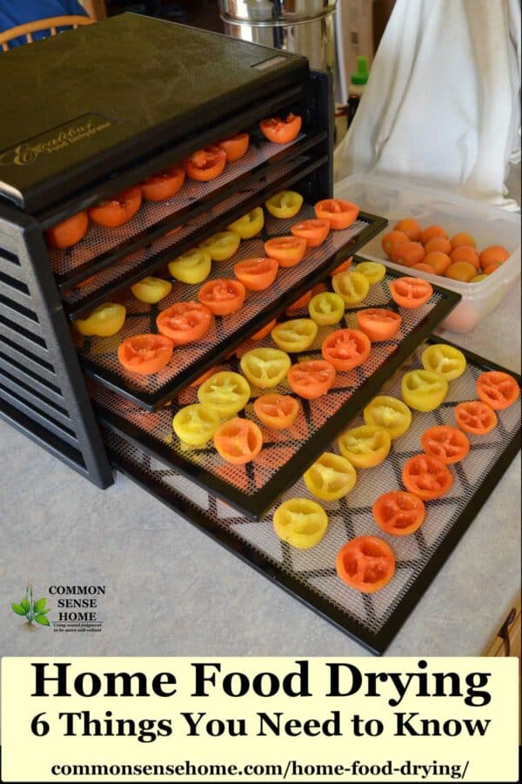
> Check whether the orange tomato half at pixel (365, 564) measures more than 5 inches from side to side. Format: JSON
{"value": false}
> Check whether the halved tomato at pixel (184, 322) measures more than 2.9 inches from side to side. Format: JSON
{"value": false}
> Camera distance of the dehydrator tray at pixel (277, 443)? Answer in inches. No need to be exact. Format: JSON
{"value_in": 45}
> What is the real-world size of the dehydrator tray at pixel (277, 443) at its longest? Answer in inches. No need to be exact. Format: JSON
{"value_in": 14}
